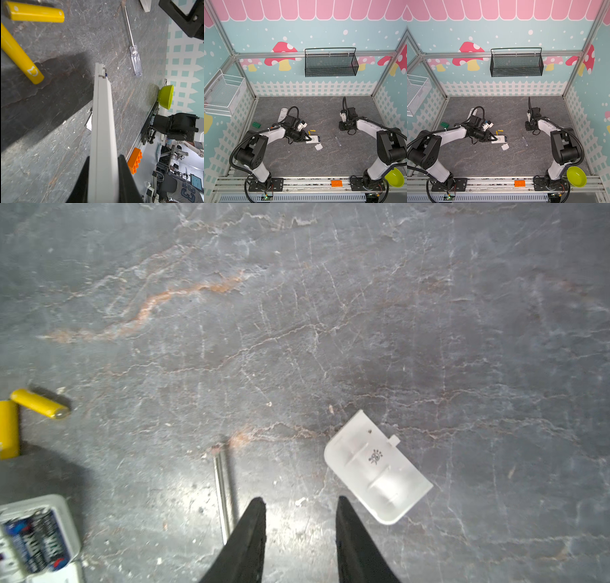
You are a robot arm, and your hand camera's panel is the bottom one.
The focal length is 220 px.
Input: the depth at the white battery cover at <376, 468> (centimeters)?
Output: Approximately 13.6 centimeters.
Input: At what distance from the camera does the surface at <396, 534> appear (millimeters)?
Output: Roughly 140 millimeters.
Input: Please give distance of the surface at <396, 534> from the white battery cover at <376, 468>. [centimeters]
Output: Best guess: 4.1 centimeters.
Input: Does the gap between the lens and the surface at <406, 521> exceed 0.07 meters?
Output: yes
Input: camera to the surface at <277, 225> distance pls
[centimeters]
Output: 14.6 centimeters.
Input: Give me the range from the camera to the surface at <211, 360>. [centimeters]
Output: The surface at <211, 360> sits about 15.4 centimeters away.
